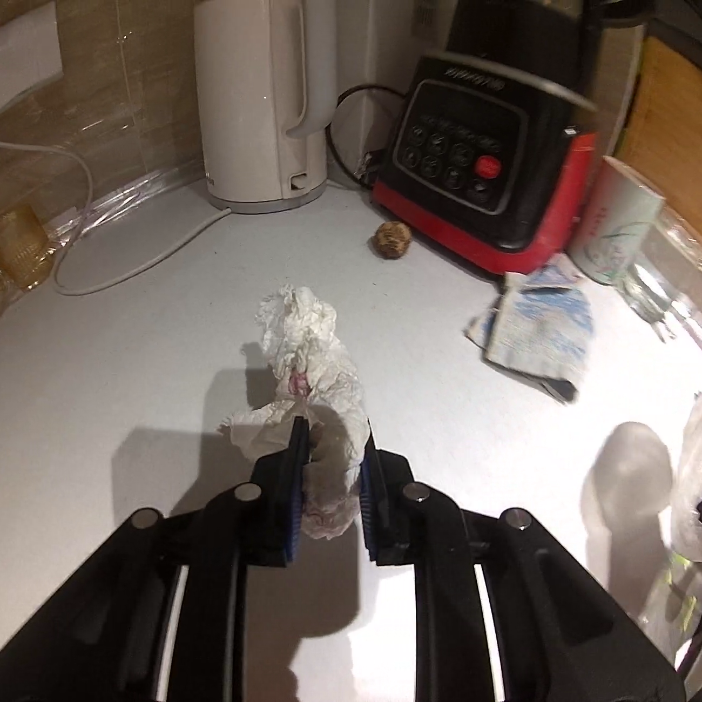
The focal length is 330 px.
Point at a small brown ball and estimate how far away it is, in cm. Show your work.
Position in the image: (392, 238)
Opposite edges: (376, 229), (407, 251)
Span in pixels = √((407 - 376)² + (251 - 229)²) = 38 px
Real span ≈ 3.3 cm
Distance from the camera = focal length · real span / span in pixels = 330 · 3.3 / 38 = 28.7 cm
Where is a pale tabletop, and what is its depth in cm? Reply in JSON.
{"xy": [65, 459], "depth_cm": 16.9}
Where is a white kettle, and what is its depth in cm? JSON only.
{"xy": [259, 103], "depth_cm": 24.2}
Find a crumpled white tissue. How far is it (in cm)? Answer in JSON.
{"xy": [308, 346], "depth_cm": 14.9}
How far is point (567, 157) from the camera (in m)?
0.182
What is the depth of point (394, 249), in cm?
27.9
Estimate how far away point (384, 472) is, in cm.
8.9
